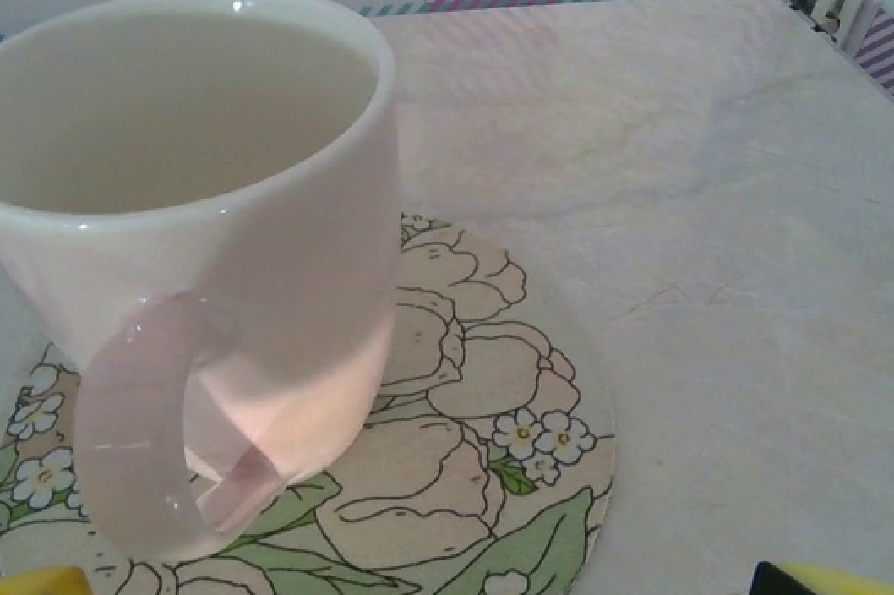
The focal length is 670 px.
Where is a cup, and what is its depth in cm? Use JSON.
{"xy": [173, 164], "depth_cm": 15.8}
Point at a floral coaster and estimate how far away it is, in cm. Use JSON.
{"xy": [403, 570], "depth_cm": 16.4}
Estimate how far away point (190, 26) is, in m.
0.142
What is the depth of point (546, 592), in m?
0.160
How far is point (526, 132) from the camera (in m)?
0.292
